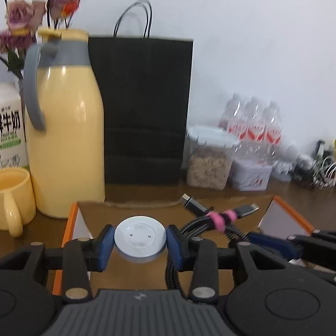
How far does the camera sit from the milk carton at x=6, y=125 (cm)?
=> It's roughly 33.7 centimeters from the lens.
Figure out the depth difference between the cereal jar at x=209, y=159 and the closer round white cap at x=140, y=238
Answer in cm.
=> Just about 35.7 centimeters.
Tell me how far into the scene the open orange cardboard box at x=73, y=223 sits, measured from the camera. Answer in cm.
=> 23.1 centimeters or so.
